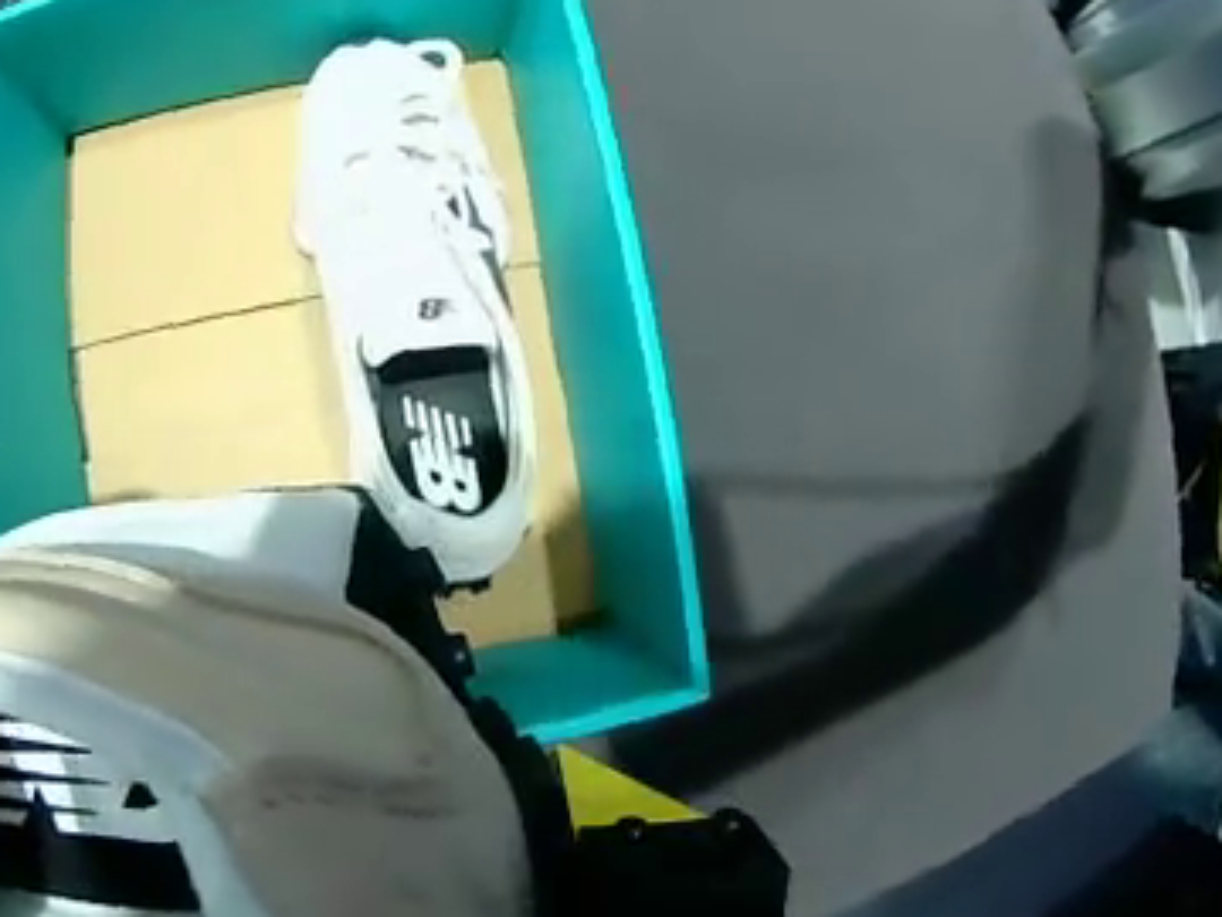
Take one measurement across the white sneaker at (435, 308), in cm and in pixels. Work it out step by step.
True span ≈ 7.3 cm
Edges: (334, 333), (502, 292)
Apparent span = √((502 − 334)² + (333 − 292)²) = 173 px
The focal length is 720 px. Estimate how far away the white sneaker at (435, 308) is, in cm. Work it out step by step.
Distance from the camera = focal length × true span ÷ apparent span = 720 × 7.3 ÷ 173 = 30.4 cm
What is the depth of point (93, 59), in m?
0.28
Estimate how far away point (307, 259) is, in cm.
37.8
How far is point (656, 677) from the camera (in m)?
0.30
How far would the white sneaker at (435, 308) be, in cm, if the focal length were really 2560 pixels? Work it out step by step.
Distance from the camera = focal length × true span ÷ apparent span = 2560 × 7.3 ÷ 173 = 108.0 cm
